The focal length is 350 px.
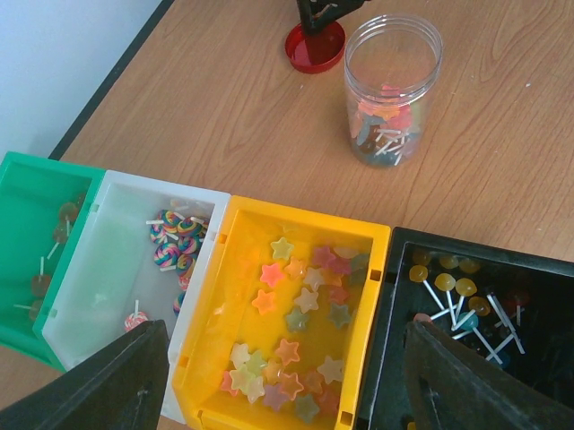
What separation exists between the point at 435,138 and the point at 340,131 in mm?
89

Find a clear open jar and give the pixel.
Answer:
(392,90)

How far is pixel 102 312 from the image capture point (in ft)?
1.037

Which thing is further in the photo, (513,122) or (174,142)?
(174,142)

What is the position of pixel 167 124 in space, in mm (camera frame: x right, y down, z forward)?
(-133, -106, 400)

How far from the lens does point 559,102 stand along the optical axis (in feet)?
1.020

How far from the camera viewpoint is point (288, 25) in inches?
15.79

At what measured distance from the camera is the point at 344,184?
33.4 centimetres

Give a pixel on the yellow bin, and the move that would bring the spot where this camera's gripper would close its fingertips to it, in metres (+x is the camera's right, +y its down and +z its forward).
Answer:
(208, 296), offset (-0.054, 0.022, 0.154)

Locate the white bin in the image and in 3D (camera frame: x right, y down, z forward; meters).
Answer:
[99, 269], at (-0.160, 0.046, 0.303)

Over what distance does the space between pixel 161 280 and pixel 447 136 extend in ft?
0.999

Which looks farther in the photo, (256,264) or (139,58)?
(139,58)

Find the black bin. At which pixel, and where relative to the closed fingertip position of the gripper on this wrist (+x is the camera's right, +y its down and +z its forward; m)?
[387,296], offset (0.066, 0.016, 0.129)

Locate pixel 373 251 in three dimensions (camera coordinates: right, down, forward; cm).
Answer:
(6.0, 2.3, 23.4)

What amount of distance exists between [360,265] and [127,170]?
27.6 cm

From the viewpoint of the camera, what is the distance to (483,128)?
31.9 cm

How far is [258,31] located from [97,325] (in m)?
0.356

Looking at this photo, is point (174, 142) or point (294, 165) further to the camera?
point (174, 142)

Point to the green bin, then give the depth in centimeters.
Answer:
(27, 179), 34.1 centimeters

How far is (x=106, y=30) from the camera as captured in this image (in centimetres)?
43.2

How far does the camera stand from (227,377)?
0.967ft

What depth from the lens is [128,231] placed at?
0.327m
